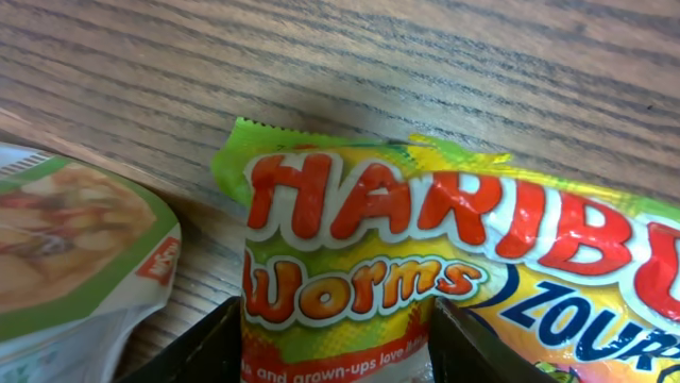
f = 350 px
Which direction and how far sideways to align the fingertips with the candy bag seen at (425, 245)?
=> 0.9 inches to the right, approximately.
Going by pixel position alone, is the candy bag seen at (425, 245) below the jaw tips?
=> No.
